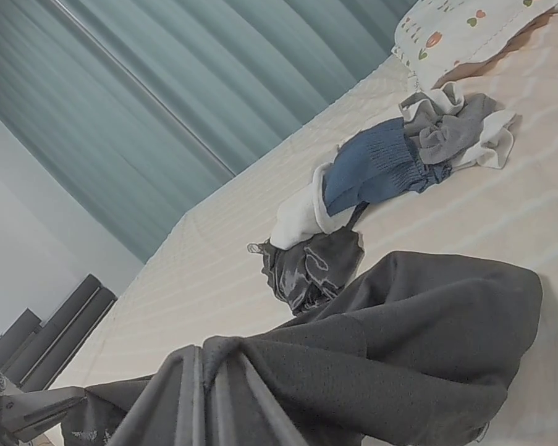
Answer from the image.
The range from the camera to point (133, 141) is 2.161 m.
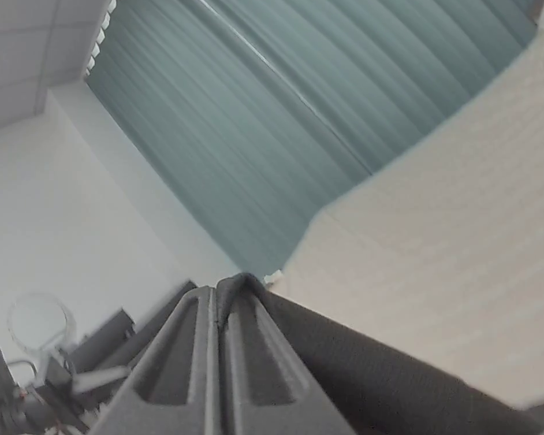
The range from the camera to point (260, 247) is 2.805 m.
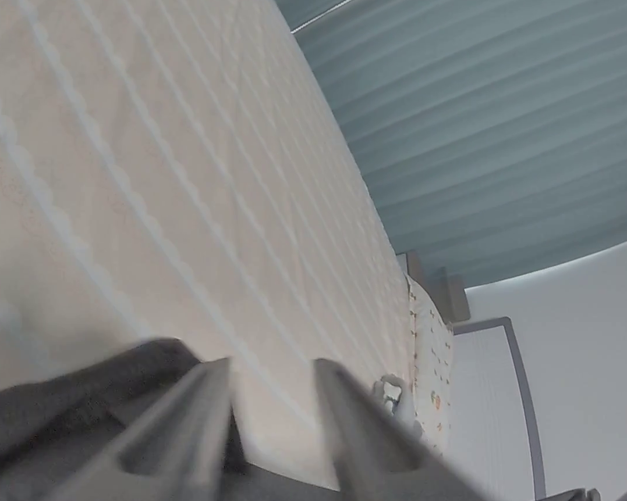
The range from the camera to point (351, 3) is 1.047 m.
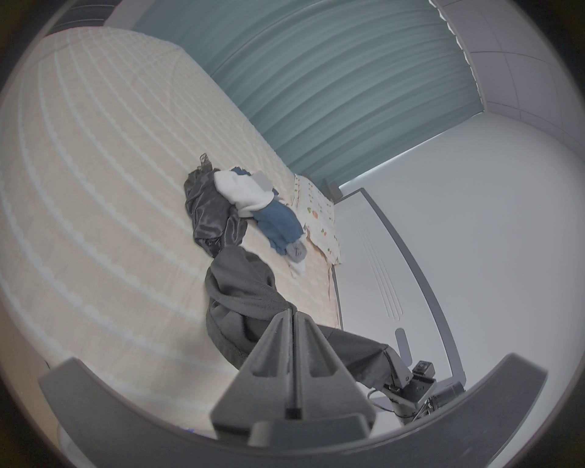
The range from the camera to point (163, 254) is 0.238 m.
